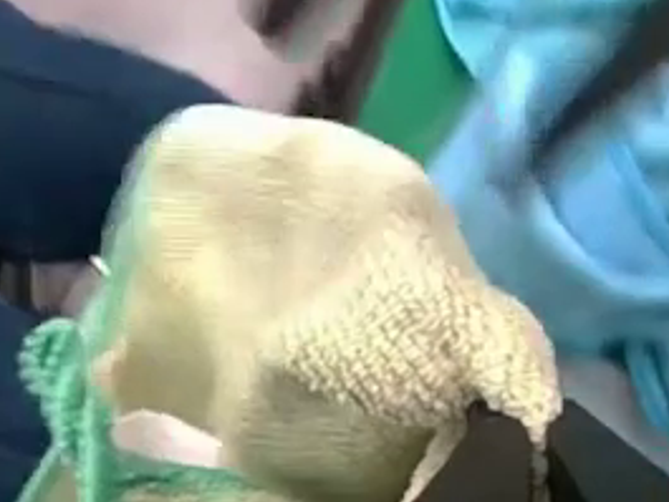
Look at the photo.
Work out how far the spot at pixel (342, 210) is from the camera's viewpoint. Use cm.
It's roughly 13.2 cm from the lens.

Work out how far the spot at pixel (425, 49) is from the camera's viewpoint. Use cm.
It's roughly 42.1 cm from the lens.

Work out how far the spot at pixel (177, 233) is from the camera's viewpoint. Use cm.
It's roughly 14.4 cm from the lens.

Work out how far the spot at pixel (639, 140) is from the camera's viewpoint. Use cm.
It's roughly 21.6 cm from the lens.

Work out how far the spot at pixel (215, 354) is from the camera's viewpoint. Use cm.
It's roughly 13.9 cm from the lens.

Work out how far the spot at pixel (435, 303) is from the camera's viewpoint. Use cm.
It's roughly 11.1 cm from the lens.

